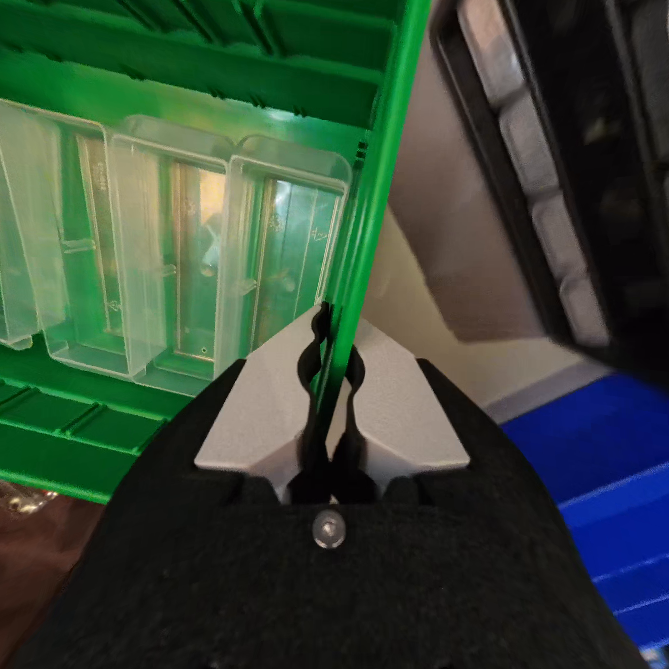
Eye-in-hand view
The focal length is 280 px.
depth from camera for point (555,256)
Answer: The depth is 19.4 cm.
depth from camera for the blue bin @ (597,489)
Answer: The depth is 19.9 cm.
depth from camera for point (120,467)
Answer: The depth is 15.4 cm.
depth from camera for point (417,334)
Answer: The depth is 26.9 cm.
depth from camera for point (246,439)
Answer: The depth is 6.9 cm.
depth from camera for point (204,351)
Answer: The depth is 20.6 cm.
